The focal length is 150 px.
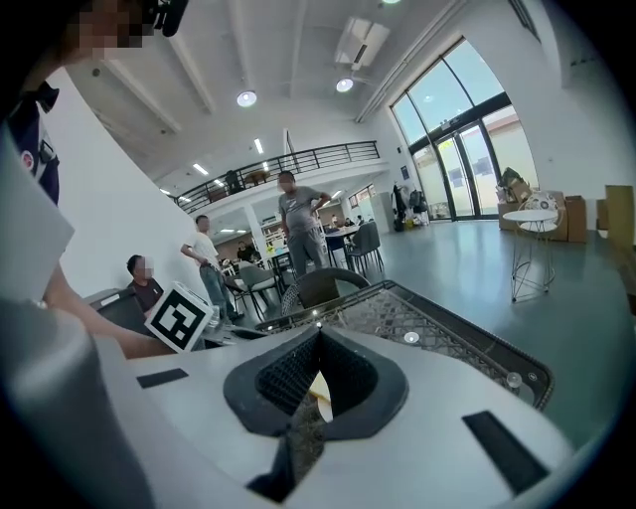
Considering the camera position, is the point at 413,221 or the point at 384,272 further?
the point at 413,221

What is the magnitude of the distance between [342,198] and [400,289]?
277.45 inches

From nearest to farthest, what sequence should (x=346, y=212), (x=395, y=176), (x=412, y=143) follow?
(x=412, y=143) → (x=395, y=176) → (x=346, y=212)

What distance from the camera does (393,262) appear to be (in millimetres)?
2628

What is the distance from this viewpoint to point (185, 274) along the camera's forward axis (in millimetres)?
1890

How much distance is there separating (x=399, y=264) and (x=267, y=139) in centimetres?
600.9

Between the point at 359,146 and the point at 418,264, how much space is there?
16.351 ft

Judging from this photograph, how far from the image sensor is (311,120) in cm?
444.3

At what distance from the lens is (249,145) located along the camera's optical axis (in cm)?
466.6

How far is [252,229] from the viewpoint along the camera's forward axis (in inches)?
171.02

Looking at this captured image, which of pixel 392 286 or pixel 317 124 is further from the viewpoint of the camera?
pixel 317 124

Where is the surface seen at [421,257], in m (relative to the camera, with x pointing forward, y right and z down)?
(2.346, 1.797, 0.091)

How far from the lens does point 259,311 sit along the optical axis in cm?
230.1

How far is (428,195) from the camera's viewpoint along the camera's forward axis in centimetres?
406.1

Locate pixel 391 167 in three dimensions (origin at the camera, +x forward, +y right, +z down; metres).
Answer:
(4.810, 2.635, -3.152)

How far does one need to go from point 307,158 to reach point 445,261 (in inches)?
194.28

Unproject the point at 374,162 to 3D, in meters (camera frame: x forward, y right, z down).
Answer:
(4.784, 1.970, -3.267)

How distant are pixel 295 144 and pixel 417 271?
5.34 meters

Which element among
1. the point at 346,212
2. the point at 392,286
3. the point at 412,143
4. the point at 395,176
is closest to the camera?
the point at 392,286

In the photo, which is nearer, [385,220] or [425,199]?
[425,199]

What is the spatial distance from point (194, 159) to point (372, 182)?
7179 mm

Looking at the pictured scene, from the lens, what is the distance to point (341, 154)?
15.524 ft

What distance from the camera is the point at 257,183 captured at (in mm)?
4687
